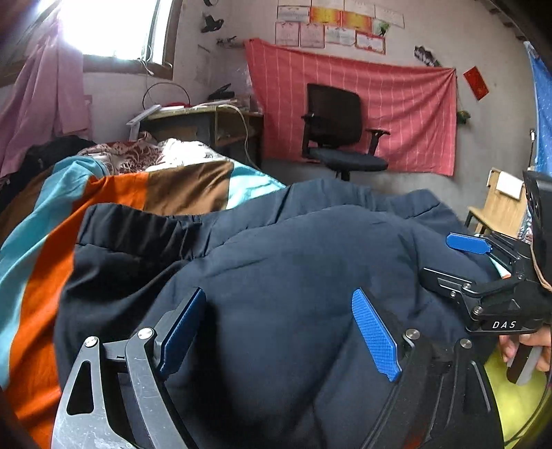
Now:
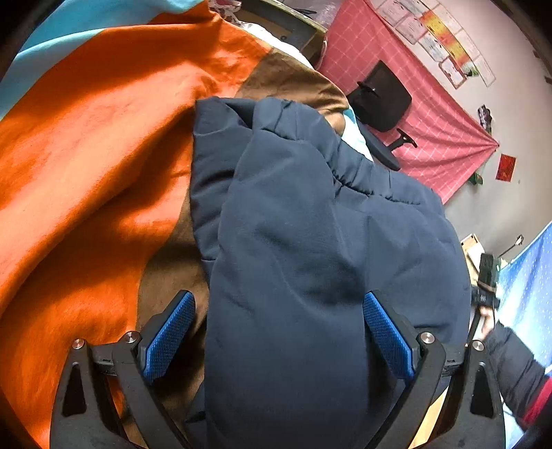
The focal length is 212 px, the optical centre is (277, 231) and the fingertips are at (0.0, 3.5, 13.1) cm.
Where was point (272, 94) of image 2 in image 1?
[163, 207]
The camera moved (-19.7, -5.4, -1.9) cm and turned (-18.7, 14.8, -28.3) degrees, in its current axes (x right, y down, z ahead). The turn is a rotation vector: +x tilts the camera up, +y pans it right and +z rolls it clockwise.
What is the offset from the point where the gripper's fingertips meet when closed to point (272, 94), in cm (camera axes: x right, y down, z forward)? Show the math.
In image 1: (163, 207)
Lens distortion: too large to triangulate
Depth by eye ≈ 24.3 cm
Right of the camera ≈ -0.7 cm
Down from the camera ≈ -18.5 cm
From the fingertips = (right, down, depth) - fingertips = (-0.7, -18.5, 24.3) - (0.0, 3.5, 13.1) = (-0.7, -22.0, 11.2) cm
Between the fingers? no
